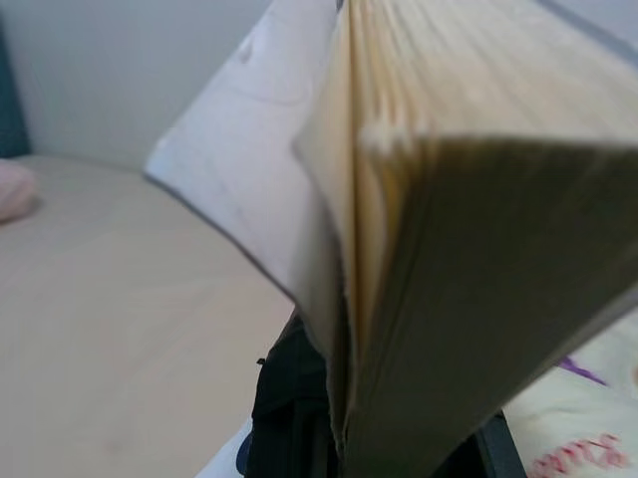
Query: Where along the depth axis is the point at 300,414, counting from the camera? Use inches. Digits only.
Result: 2.5
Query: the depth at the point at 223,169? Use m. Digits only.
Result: 0.064
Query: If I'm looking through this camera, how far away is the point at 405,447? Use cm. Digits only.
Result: 6.3
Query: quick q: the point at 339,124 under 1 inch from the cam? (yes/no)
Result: no
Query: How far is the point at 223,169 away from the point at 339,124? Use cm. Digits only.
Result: 1.9
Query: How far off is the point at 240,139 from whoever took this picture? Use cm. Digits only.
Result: 6.9
